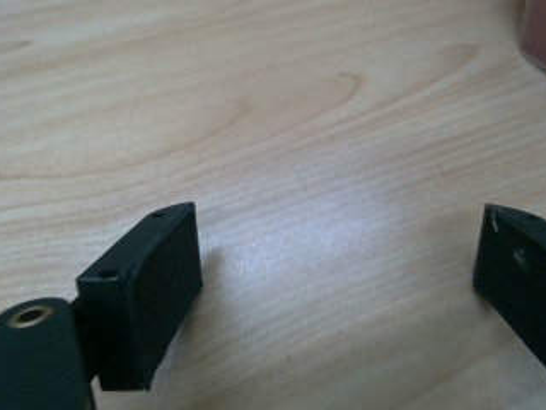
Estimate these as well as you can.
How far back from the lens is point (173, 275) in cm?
7.8 centimetres.

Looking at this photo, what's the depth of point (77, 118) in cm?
13.4 centimetres.

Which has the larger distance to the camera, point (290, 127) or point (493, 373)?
Point (290, 127).

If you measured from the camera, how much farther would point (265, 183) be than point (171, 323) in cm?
3.9 centimetres.

